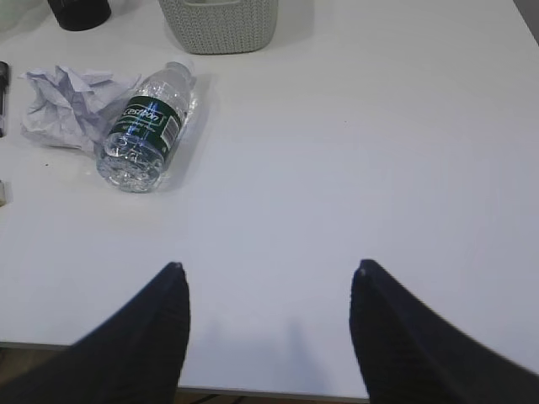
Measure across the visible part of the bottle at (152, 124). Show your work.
Physical span ≈ 5.6 cm
Endpoints: (124, 111), (177, 136)
Apparent span = √((177 − 124)² + (136 − 111)²) = 59 px
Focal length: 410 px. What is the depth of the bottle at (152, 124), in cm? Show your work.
Depth = focal length × physical span / apparent span = 410 × 5.6 / 59 = 38.9 cm
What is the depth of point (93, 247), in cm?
38.5
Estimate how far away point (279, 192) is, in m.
0.408
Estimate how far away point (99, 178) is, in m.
0.435
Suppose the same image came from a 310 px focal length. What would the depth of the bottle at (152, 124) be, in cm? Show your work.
Depth = focal length × physical span / apparent span = 310 × 5.6 / 59 = 29.4 cm
